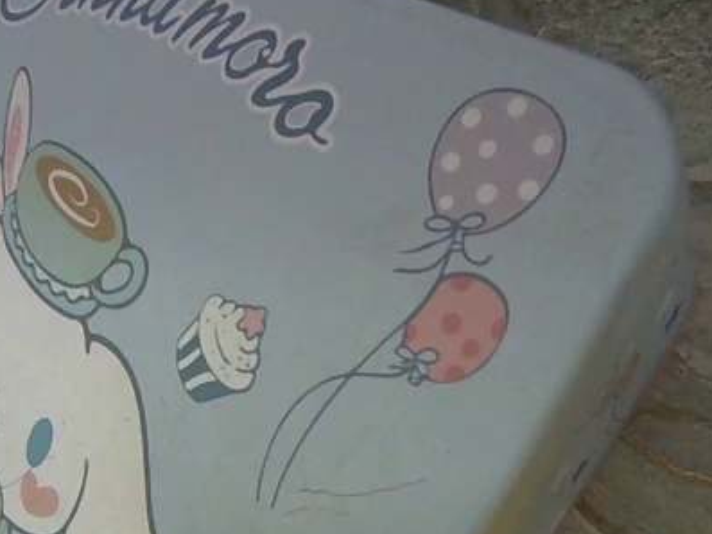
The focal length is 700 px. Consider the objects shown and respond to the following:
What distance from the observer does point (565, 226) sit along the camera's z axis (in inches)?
2.99

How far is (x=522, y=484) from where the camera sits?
0.251ft

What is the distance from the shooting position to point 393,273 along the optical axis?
3.32 inches

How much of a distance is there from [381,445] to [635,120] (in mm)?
46

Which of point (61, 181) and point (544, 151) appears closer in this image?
point (544, 151)

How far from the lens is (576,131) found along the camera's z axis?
78mm

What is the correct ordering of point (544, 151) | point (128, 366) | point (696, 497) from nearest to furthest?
point (544, 151) < point (128, 366) < point (696, 497)

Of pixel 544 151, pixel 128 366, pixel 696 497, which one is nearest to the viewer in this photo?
pixel 544 151

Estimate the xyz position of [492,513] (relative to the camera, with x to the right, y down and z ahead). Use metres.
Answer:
(0.015, 0.027, 0.073)

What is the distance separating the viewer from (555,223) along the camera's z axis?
77mm

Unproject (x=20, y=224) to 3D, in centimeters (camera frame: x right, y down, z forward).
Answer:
(-5.6, -0.7, 12.0)

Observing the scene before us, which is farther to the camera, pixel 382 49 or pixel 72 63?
pixel 72 63

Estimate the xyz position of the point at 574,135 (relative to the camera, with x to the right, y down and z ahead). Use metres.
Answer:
(0.024, -0.015, 0.078)

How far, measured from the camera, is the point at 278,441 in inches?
3.42

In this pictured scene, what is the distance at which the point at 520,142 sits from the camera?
0.264ft

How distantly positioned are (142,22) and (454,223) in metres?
0.065

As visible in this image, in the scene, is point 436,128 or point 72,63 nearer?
point 436,128

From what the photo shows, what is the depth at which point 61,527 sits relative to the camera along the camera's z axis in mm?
102

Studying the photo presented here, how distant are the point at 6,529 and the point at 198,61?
78 millimetres

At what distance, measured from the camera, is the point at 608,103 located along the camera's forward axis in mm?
77

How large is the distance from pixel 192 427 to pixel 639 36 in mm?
123

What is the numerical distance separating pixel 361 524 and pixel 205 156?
56mm
